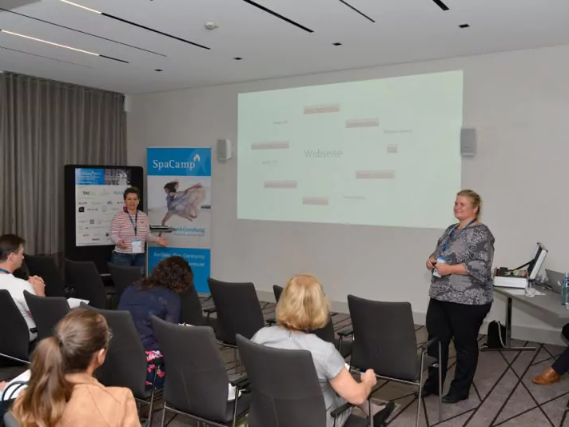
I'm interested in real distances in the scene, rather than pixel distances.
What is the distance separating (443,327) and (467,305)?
0.26 meters

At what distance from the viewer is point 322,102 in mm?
6727

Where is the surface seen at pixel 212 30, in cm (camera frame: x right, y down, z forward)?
(-66, -166, 487)

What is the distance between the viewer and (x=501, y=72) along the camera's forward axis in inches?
221

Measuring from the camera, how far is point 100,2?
4.12m

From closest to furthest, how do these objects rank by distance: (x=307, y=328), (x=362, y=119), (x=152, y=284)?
(x=307, y=328)
(x=152, y=284)
(x=362, y=119)

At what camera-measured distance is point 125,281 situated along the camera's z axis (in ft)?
15.8

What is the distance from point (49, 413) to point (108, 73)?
5.83 metres

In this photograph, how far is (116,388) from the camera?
1.85 metres

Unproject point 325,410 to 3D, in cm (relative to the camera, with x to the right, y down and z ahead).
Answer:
(18, 87, 237)

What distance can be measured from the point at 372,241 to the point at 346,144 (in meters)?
1.23

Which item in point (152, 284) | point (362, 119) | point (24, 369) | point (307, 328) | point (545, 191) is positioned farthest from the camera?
point (362, 119)

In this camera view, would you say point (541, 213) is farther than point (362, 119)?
No

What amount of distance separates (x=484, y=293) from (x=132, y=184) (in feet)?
18.6

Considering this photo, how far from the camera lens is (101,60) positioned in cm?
608

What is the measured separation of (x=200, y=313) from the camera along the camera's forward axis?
4.32 meters

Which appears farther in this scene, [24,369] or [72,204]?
[72,204]

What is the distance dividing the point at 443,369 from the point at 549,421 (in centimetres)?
73

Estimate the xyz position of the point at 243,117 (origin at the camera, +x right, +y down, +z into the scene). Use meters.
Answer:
(-0.57, -1.31, 7.38)

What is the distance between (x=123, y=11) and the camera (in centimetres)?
434

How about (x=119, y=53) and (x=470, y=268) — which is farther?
(x=119, y=53)

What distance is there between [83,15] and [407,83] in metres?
3.51

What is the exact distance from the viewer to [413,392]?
13.2ft
